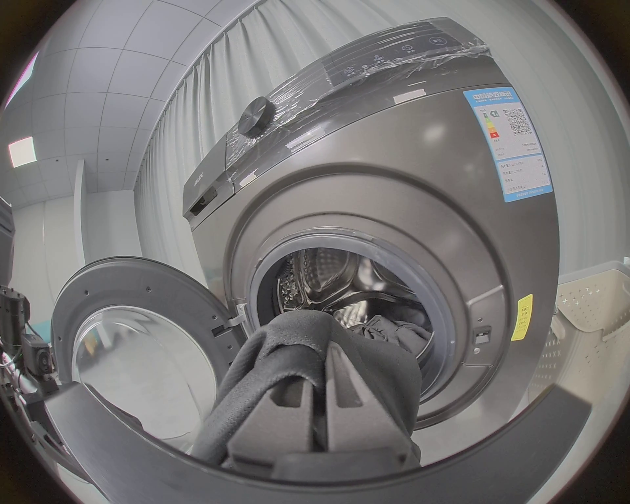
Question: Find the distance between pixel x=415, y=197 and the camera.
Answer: about 13.9 cm

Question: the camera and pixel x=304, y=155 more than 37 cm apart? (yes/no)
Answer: no

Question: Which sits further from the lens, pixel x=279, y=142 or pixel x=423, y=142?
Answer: pixel x=279, y=142

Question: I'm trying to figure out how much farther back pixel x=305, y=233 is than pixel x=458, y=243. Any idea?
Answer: about 7.4 cm

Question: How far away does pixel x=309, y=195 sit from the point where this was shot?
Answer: about 19.3 cm

